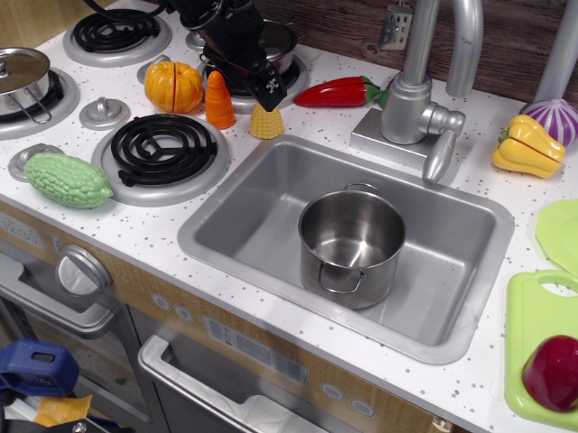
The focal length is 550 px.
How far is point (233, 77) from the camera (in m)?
0.54
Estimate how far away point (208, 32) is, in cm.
44.6
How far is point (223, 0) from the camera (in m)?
0.44
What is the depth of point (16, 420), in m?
0.26
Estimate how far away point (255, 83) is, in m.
0.47
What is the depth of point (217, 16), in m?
0.44
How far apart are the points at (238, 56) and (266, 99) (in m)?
0.04
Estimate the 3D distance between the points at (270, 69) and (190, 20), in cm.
7.8
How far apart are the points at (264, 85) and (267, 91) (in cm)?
0.8
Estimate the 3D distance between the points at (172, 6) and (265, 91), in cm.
10.3
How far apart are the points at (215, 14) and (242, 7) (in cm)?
3.0
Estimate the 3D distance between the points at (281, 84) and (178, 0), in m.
0.12
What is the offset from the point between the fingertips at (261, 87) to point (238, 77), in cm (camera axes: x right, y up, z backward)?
-2.3, 1.3, -1.1
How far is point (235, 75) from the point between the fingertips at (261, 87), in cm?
3.0
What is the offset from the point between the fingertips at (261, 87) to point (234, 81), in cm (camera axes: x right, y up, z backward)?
-2.7, 0.9, -1.0
